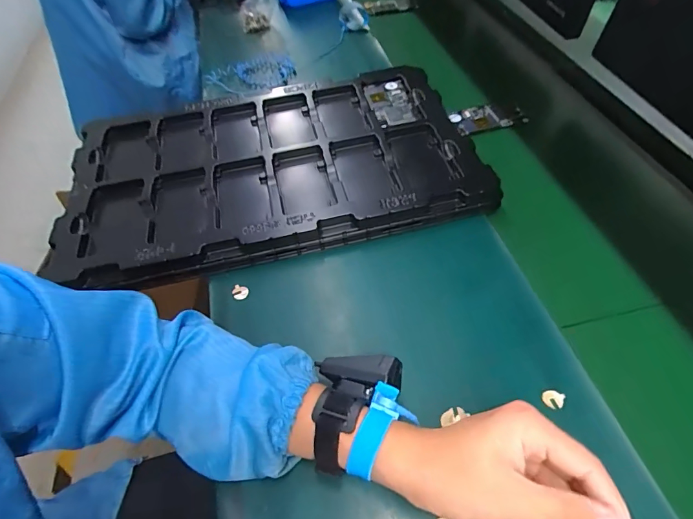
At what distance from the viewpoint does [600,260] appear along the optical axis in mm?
554

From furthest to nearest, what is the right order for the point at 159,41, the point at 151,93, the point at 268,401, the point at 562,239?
the point at 151,93
the point at 159,41
the point at 562,239
the point at 268,401

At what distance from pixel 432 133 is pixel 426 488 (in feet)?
1.52

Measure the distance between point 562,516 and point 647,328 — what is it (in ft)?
1.28

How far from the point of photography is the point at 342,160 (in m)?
0.57

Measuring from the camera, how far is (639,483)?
34.2 cm

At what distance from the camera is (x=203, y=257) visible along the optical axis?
45.7 centimetres

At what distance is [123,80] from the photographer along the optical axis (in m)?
0.90

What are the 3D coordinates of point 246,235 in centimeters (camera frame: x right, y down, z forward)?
(-11.5, -2.8, 46.9)

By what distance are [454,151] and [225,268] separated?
0.33 meters

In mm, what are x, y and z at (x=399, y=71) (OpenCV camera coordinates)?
(82, -293, 639)

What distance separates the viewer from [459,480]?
0.26 metres

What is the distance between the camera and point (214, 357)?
13.75 inches

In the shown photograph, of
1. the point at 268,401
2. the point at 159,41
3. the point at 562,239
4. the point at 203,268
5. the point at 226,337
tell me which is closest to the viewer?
the point at 268,401

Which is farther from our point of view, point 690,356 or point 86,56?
point 86,56

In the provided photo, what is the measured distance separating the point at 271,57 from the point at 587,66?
532 mm

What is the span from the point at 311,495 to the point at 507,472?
0.556 ft

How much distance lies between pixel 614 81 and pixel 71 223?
2.637 ft

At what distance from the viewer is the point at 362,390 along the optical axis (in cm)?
33.9

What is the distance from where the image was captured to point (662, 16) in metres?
0.51

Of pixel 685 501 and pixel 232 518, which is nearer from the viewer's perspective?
pixel 232 518

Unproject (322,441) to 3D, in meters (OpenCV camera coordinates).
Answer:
(-0.018, 0.138, 0.310)

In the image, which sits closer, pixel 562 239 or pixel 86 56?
pixel 562 239
